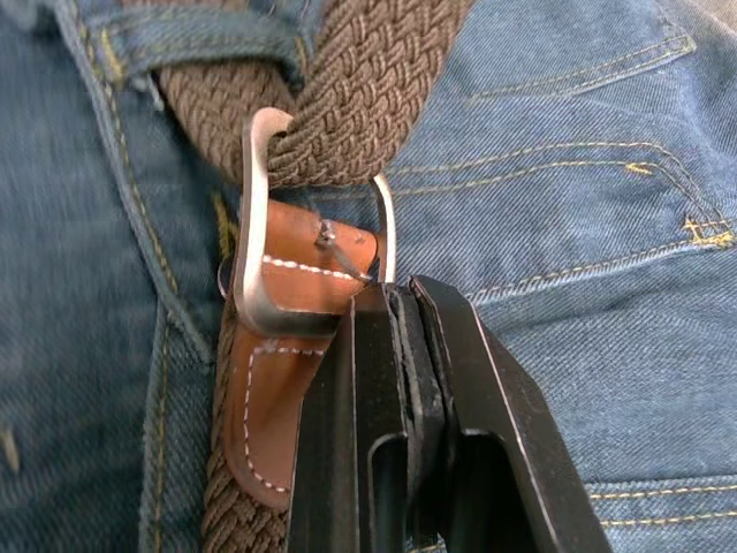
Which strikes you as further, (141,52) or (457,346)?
(141,52)

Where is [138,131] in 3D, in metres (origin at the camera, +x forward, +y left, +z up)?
(0.103, 0.052, 0.031)

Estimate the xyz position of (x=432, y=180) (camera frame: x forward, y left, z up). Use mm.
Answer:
(122, -18, 24)

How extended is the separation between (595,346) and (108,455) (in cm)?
10.8

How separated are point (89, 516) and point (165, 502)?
12mm

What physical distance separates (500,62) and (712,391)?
0.376 feet

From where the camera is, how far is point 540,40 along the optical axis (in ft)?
0.526

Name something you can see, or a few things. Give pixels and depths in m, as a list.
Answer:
- buckle (259, 225): 0.088 m

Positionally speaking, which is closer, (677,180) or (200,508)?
(200,508)

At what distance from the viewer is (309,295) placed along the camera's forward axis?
92mm

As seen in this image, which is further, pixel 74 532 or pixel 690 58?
pixel 690 58

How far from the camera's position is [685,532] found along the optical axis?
0.097m

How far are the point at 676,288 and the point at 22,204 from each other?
159 mm

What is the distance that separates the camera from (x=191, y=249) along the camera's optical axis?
0.100 m

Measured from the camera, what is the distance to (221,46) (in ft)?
0.346

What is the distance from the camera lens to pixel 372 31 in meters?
0.082

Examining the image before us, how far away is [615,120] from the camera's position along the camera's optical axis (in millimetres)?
141

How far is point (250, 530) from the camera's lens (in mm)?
79
